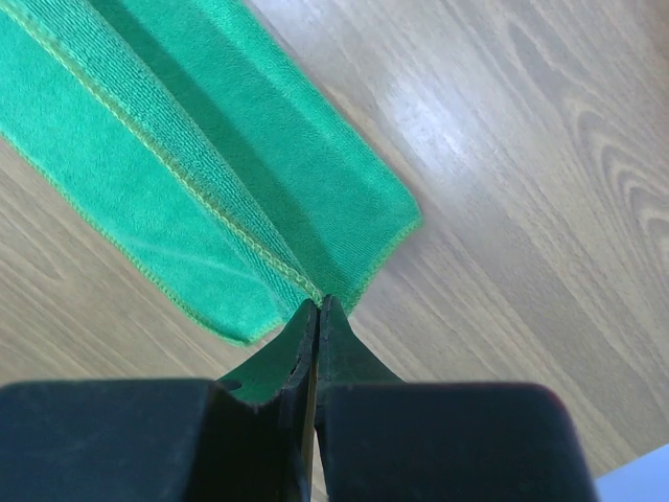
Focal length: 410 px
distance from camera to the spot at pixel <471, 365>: 26.2 centimetres.
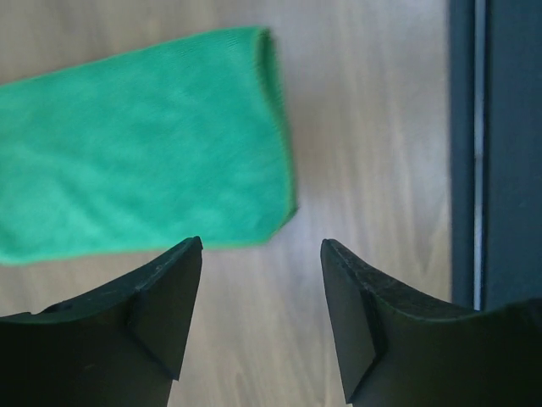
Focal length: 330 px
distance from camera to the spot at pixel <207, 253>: 26.7 centimetres.
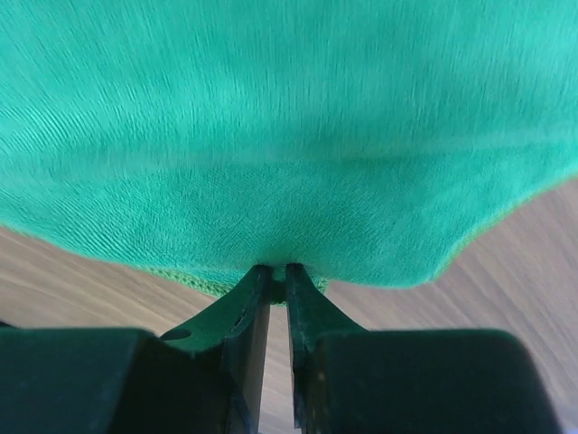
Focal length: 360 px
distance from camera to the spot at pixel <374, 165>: 11.7 centimetres.
